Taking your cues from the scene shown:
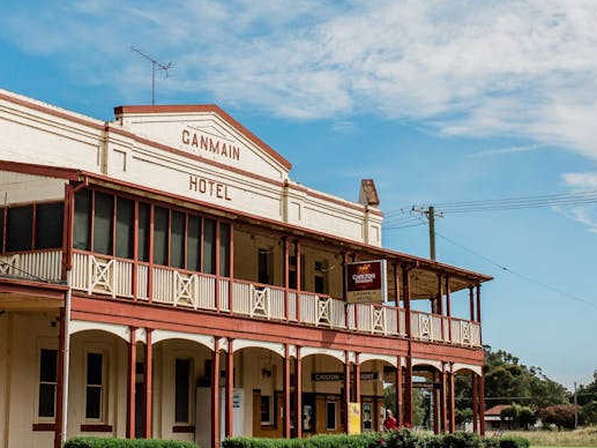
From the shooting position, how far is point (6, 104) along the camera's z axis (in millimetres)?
24904

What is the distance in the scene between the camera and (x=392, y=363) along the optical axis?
106 ft

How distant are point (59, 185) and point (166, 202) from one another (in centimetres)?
309

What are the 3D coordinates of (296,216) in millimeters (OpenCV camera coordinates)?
(-80, -263, 34848)

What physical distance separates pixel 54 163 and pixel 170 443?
9.32 m

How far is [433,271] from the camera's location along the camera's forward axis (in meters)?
34.8

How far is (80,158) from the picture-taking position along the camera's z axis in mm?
26747

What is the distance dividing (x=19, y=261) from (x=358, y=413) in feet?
37.8

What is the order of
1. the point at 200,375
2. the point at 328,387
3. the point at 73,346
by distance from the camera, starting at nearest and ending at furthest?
the point at 73,346 → the point at 200,375 → the point at 328,387

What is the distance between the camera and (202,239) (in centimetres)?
2472

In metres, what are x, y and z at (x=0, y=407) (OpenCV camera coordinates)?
(-6.65, 4.09, 22.41)

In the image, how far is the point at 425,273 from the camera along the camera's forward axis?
35316 mm

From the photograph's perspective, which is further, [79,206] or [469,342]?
[469,342]

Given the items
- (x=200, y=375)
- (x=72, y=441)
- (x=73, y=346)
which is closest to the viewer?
(x=72, y=441)

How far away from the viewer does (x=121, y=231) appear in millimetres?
22281

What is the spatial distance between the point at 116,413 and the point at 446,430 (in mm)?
16137

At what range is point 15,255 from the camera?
69.6 feet

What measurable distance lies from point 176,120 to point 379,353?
31.6 ft

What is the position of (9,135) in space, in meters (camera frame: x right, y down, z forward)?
(-7.21, -2.21, 24.96)

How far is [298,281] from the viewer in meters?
28.0

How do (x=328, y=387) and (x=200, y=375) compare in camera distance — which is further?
(x=328, y=387)

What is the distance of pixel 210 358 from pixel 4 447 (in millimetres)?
7644

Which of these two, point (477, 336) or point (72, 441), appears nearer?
point (72, 441)
